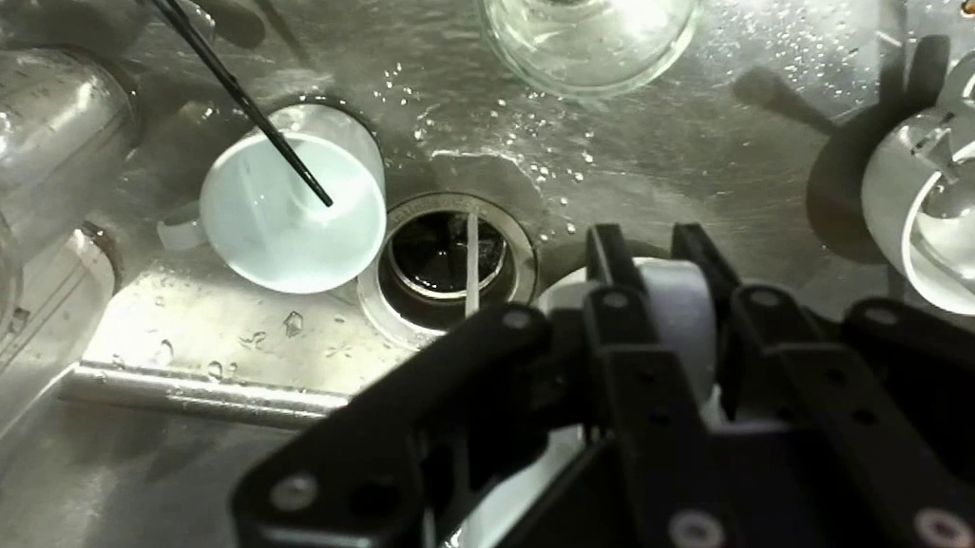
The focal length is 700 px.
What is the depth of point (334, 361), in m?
0.461
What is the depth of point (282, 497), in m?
0.082
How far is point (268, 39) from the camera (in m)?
0.370
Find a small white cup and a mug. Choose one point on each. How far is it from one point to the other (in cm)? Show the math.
Small white cup: at (297, 245), depth ~ 35.3 cm
Mug: at (939, 250), depth ~ 42.4 cm
Gap across the image ~ 36.6 cm
Depth gap = 42.4 - 35.3 = 7.1 cm
Distance = sqrt(gap across the image**2 + depth gap**2) = sqrt(36.6**2 + 7.1**2) = 37.3 cm
